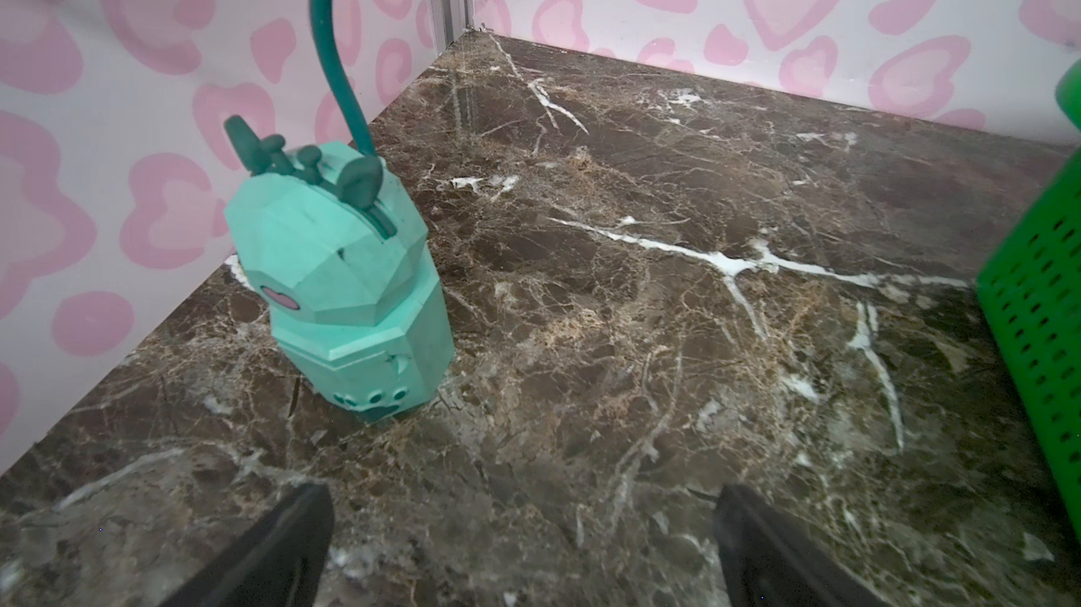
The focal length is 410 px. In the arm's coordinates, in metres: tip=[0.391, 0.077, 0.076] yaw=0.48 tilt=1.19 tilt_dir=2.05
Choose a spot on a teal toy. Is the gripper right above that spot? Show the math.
Teal toy: pixel (342, 289)
Spot straight below the gripper: (522, 556)
Error right in the image ≈ -0.051 m
Error up in the image ≈ 0.048 m
Image right, in the arm's axes = (cos(yaw), sin(yaw)) = (cos(0.48), sin(0.48)) = (0.887, 0.462)
Image up, in the arm's axes = (-sin(yaw), cos(yaw)) = (-0.462, 0.887)
Move = error right × image right + error up × image up = -0.051 × (0.887, 0.462) + 0.048 × (-0.462, 0.887) = (-0.067, 0.019) m
Target = tip + move = (0.391, 0.077) + (-0.067, 0.019) = (0.324, 0.096) m
Distance to move = √((-0.067)² + 0.019²) = 0.070 m
Lined up (within 0.02 m)? 0.070 ≥ 0.02, so no
